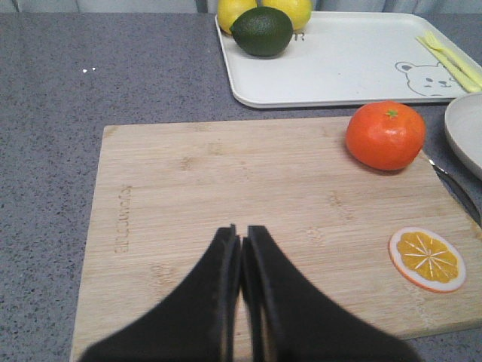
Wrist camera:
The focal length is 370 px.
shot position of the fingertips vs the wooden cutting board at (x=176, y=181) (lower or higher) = lower
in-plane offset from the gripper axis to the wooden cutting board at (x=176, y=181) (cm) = 5.5 left, 5.8 down
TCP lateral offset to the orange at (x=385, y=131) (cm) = 13.5 right
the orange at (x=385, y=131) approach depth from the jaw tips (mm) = 230
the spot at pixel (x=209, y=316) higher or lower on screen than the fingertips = lower
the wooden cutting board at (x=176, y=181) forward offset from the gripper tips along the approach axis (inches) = 8.3
